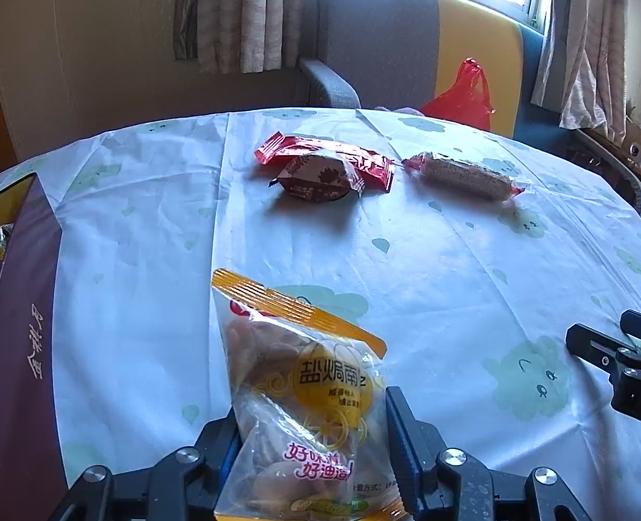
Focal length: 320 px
camera-to-point at (519, 348) distance - 0.148 m
estimated 3D distance, the cereal bar near (464, 180) to the red wrapper near (337, 156) - 0.122 m
viewer distance to the red wrapper near (337, 156) - 0.226 m
distance from the point at (318, 343) to the point at (252, 381) - 0.024 m
true distance the point at (342, 132) to the point at (578, 197) - 0.339 m
the point at (318, 343) or the cereal bar near (464, 180) in front - the point at (318, 343)
the point at (115, 220) depth from viewpoint - 0.199 m
sensor-to-brown round snack near (316, 182) distance - 0.224 m
